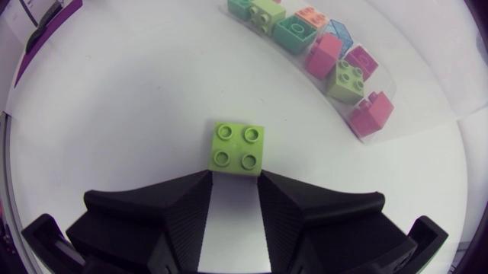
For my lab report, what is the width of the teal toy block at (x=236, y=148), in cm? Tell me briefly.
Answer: I'd say 3.0 cm.
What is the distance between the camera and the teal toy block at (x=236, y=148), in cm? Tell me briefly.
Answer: Looks like 10.1 cm.
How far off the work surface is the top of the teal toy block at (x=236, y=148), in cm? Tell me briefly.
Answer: Its top is 2.6 cm up.
